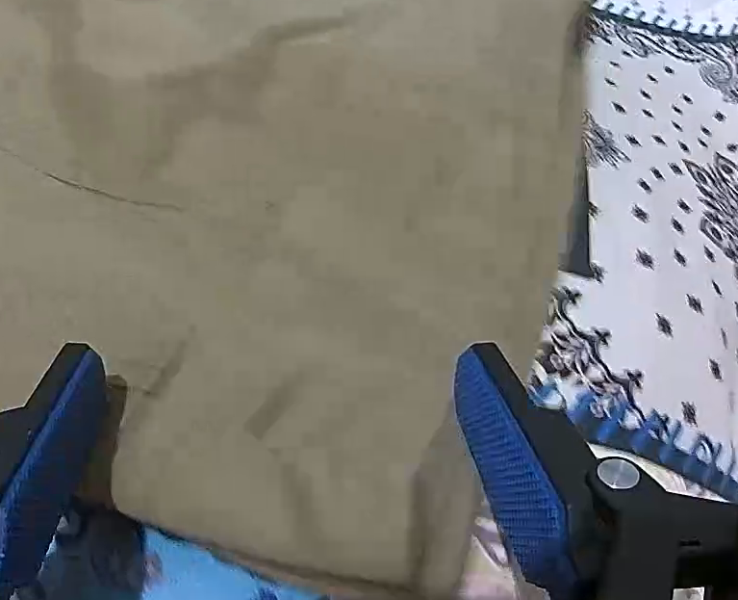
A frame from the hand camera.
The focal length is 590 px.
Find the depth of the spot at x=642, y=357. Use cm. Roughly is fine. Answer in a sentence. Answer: From where the picture was taken, the spot at x=642, y=357 is about 15cm away.
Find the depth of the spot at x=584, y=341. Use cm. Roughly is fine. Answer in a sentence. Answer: From where the picture was taken, the spot at x=584, y=341 is about 15cm away.
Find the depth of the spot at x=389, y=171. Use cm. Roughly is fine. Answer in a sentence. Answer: From where the picture was taken, the spot at x=389, y=171 is about 16cm away.
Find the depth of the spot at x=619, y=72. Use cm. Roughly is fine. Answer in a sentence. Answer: From where the picture was taken, the spot at x=619, y=72 is about 26cm away.
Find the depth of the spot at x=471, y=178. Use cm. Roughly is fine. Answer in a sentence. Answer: From where the picture was taken, the spot at x=471, y=178 is about 16cm away.
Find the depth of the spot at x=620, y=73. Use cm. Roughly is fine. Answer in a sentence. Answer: From where the picture was taken, the spot at x=620, y=73 is about 26cm away.
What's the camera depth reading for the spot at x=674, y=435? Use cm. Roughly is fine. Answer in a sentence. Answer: Along the camera's viewing axis, the spot at x=674, y=435 is 14cm out.
